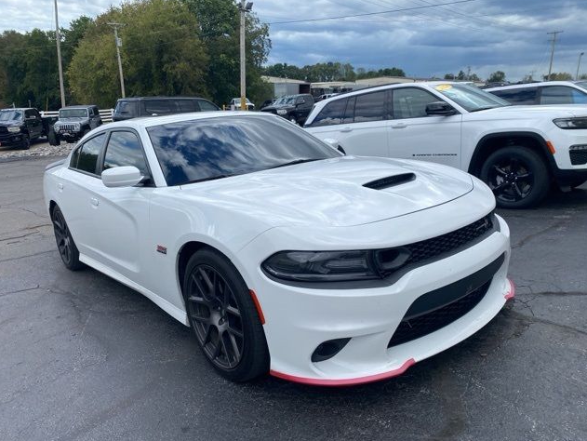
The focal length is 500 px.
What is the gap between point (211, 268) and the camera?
2.88 m

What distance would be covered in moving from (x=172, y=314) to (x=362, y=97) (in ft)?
18.3

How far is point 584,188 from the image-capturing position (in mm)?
7879

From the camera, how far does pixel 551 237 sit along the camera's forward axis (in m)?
5.39

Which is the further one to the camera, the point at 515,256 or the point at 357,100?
the point at 357,100

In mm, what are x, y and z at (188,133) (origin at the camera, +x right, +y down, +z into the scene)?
(-817, -676, 3874)

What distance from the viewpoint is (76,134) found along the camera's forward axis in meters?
22.8

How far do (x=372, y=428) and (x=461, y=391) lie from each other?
1.92ft

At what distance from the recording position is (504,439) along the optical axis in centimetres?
234

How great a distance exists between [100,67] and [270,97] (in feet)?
59.8

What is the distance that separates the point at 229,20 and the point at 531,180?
168 feet

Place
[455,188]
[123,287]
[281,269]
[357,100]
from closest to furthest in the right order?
1. [281,269]
2. [455,188]
3. [123,287]
4. [357,100]

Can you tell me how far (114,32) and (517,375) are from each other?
47505 mm

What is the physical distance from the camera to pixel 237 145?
3.87 m

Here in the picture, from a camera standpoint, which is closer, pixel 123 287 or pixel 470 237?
pixel 470 237

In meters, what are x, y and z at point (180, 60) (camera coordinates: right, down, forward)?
(-10.12, -14.31, 44.48)

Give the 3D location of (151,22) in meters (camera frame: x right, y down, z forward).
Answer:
(-12.76, -17.72, 44.70)

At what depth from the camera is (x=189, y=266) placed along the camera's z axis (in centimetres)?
307

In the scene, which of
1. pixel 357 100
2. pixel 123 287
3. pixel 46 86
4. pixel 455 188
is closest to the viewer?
pixel 455 188

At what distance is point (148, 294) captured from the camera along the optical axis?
12.3 ft

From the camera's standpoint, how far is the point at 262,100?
54628 millimetres

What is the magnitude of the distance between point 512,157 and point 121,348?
5.32 meters

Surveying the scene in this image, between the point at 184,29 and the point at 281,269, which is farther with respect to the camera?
the point at 184,29
